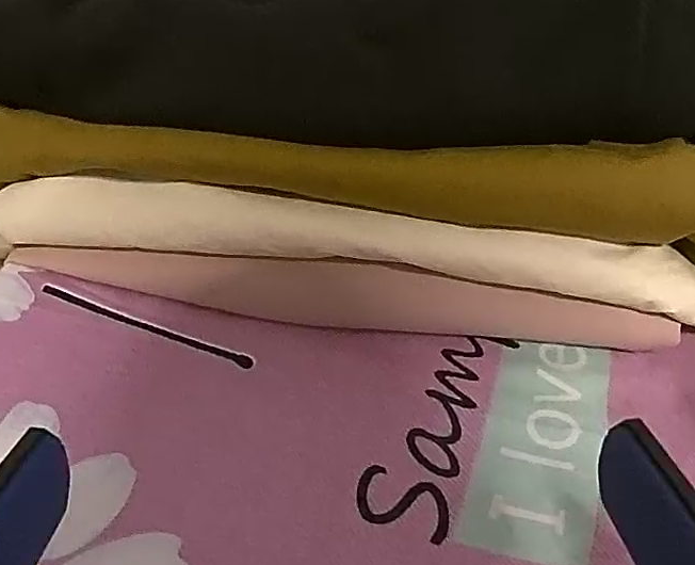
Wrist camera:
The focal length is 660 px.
Input: Of the surface at (132,431) and the surface at (110,190), which is a longer way from the camera?
Output: The surface at (110,190) is the farther one.
Input: the depth at the surface at (14,419)?
Output: 240 mm, roughly.
Input: What is the direct line distance between the surface at (668,177) and the surface at (538,534)?
Output: About 141 mm, straight-line.
Input: does the camera sit more than 510 mm from the surface at (668,177)
Return a boolean.
Output: false
Input: how far away is the surface at (641,200) from the camera in this shot
Output: The depth is 233 mm.
